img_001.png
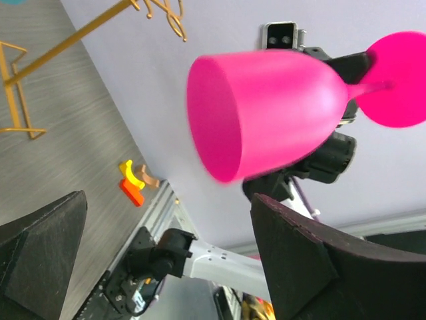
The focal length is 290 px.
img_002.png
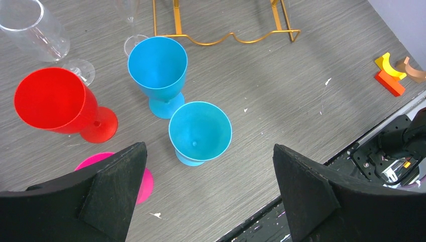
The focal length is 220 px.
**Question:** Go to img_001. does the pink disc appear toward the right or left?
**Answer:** Right

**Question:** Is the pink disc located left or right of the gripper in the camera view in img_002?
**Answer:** Left

